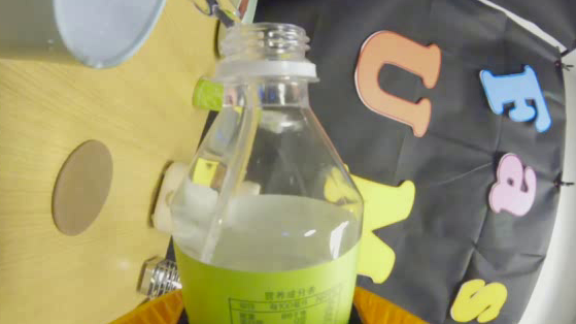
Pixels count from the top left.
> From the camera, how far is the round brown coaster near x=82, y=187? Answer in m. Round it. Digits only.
0.26
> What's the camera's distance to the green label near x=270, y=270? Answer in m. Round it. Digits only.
0.09
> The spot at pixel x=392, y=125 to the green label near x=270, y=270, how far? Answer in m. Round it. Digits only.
0.88
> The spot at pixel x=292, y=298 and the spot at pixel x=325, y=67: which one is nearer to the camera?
spot at pixel x=292, y=298
